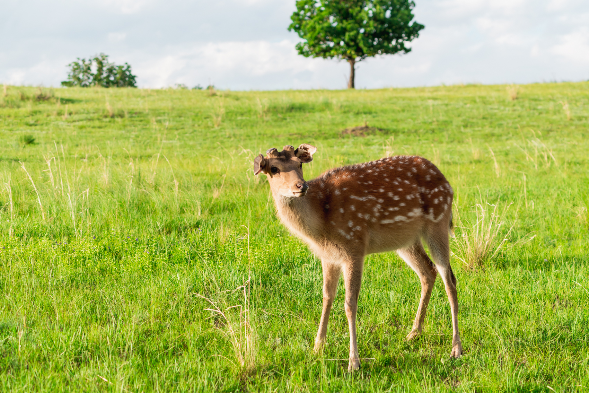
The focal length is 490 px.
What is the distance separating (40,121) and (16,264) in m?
14.8

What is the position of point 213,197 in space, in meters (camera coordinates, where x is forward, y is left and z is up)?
(8.24, 1.35, -0.01)

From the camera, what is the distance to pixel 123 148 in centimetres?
1419

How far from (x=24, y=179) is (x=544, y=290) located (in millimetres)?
8657

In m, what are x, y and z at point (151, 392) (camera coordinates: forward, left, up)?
(3.20, 0.93, -1.27)

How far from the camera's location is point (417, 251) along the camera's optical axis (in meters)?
4.88

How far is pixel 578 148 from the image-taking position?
15.2 m

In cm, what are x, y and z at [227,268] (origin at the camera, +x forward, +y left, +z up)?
(542, 74, -79)

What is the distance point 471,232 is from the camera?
6299 mm

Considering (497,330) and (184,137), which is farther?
(184,137)

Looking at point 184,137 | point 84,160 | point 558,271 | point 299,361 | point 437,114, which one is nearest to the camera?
point 299,361

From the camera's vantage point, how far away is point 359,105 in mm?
23371

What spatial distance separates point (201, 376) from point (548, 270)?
13.9ft

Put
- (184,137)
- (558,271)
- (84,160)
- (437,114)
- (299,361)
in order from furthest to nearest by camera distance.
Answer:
(437,114), (184,137), (84,160), (558,271), (299,361)

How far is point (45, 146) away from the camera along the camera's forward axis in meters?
14.2

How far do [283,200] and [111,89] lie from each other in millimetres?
26675

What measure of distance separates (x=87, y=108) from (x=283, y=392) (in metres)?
20.0

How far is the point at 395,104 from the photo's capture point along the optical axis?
23874 millimetres

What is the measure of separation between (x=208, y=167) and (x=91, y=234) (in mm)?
4983

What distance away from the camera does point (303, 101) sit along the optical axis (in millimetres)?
23617

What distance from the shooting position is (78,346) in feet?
12.7

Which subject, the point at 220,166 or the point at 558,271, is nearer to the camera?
the point at 558,271
